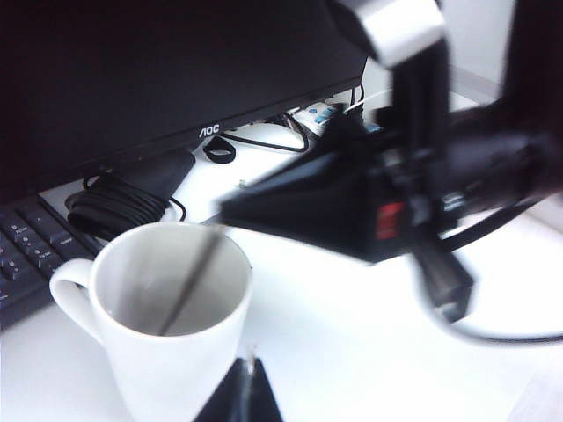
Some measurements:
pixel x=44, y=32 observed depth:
0.236 metres
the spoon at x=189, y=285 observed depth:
0.257 metres
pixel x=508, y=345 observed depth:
0.373 metres
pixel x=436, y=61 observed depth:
0.154 metres
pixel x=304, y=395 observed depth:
0.300 metres
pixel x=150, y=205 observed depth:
0.383 metres
